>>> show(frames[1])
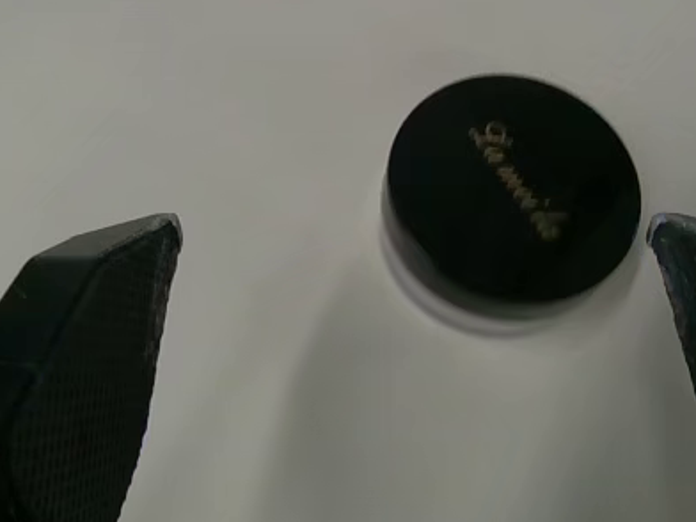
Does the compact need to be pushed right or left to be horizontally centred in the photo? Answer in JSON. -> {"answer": "left"}
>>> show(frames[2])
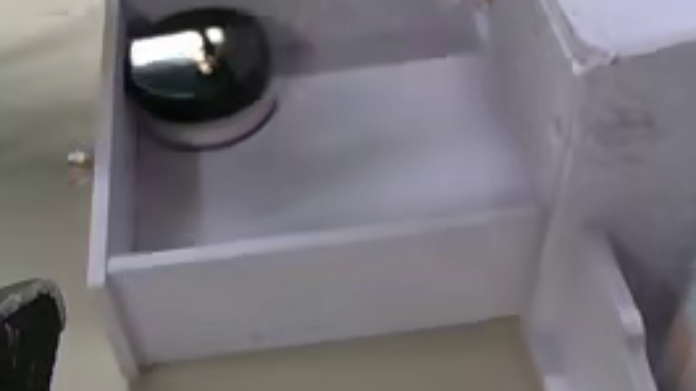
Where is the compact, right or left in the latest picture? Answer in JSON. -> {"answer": "left"}
